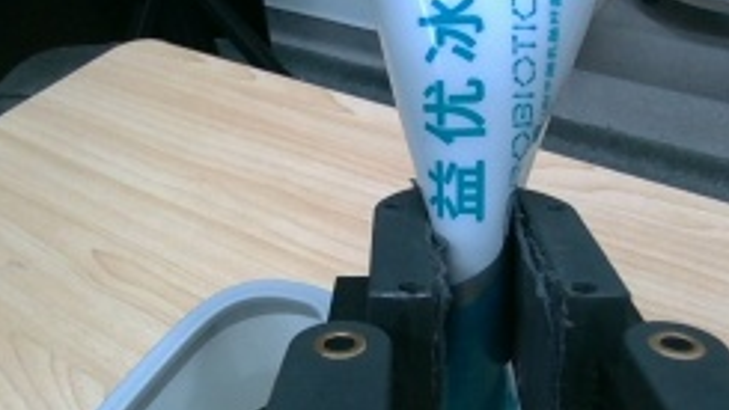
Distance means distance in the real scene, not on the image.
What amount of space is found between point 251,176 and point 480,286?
30.4 centimetres

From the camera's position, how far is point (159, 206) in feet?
1.22

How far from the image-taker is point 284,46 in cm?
171.2

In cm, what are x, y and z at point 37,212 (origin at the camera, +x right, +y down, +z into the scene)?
(-18.3, 0.4, 37.8)

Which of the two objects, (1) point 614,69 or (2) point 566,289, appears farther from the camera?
(1) point 614,69

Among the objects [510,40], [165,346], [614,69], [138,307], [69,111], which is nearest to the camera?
[510,40]

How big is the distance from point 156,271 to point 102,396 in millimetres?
70

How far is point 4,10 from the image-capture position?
4.426 feet

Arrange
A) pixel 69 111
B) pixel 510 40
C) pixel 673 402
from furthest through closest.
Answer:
1. pixel 69 111
2. pixel 510 40
3. pixel 673 402

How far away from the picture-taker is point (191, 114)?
0.44 m

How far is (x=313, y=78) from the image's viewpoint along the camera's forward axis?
5.221 ft

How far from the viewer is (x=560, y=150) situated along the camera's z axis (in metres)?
1.29

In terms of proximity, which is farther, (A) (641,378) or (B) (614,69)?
(B) (614,69)

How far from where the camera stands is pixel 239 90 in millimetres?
453

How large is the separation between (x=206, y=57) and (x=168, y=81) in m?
0.04

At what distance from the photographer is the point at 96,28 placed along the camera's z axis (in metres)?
1.53

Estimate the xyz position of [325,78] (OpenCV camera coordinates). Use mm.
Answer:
(-90, -308, 1584)

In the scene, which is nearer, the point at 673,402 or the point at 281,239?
the point at 673,402

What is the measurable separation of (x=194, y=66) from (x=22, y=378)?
0.26m

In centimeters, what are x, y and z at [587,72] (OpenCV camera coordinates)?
(52.3, -31.0, 147.4)

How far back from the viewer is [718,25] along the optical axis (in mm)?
1584

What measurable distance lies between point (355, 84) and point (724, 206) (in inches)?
50.06

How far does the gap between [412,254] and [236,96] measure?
383 millimetres
